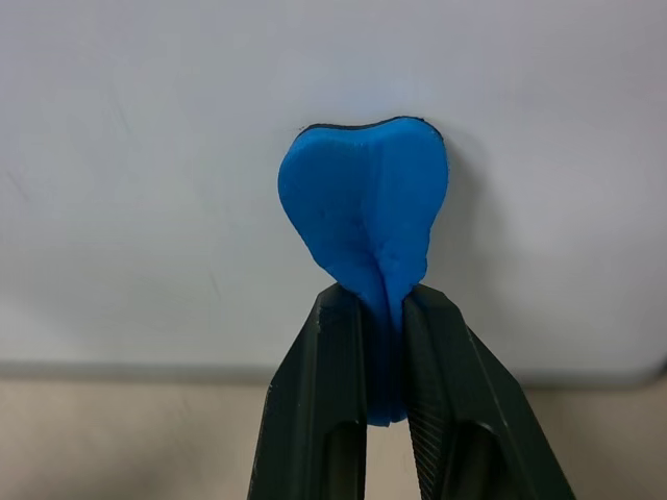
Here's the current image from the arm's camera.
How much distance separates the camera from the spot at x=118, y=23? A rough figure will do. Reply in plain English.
8 cm or so.
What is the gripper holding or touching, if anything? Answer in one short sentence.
The gripper is pinching a soft-looking blue object with a dark edge.
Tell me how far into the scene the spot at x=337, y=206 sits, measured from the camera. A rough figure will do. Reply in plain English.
The spot at x=337, y=206 sits about 8 cm away.
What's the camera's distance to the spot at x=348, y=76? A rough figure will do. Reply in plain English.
Depth: 8 cm.
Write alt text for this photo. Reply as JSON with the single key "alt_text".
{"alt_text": "Two dark gripper jaws squeeze a blue object in front of a pale, smooth surface."}
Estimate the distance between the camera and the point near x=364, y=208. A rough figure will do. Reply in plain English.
Approximately 8 cm.
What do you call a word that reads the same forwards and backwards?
A palindrome
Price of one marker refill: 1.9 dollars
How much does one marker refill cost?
1.9 dollars
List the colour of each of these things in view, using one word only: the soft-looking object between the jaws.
Blue
